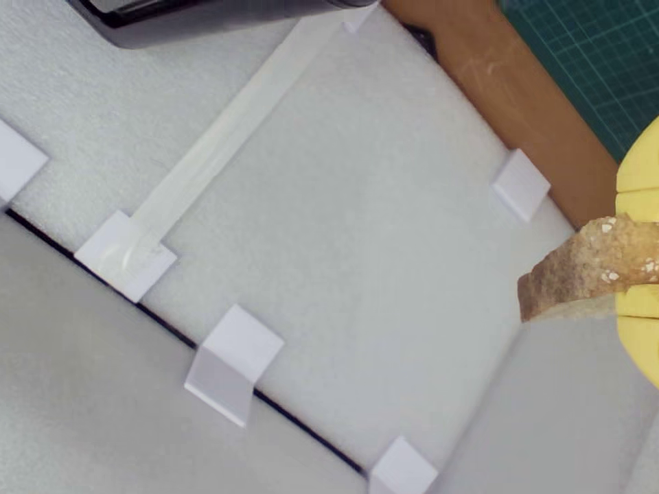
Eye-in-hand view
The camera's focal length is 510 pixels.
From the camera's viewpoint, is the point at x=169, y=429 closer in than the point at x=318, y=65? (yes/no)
Yes.
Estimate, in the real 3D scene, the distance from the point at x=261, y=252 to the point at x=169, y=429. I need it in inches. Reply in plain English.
Best guess: 8.0 in.
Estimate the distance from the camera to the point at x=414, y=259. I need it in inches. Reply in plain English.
25.4 in from the camera.
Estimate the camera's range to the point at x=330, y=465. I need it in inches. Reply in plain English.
22.2 in, roughly.
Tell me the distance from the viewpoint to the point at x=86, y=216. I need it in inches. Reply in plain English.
The depth is 19.3 in.
